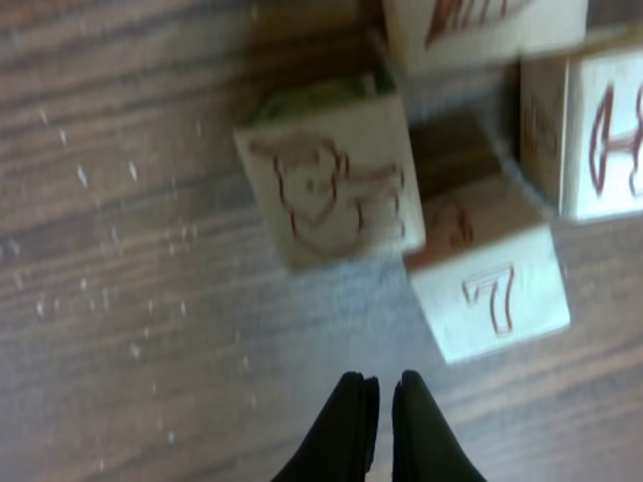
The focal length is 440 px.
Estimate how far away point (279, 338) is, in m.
0.14
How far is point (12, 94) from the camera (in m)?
0.10
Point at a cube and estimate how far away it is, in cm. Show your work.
Location: (323, 145)
Opposite edges: (253, 188), (413, 159)
Size in pixels = sqrt((413 - 253)**2 + (188 - 159)**2) = 163 px
Physical size ~ 2.9 cm
Depth = focal length * physical size / size in pixels = 440 * 2.9 / 163 = 7.8 cm
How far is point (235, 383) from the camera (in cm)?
14.4
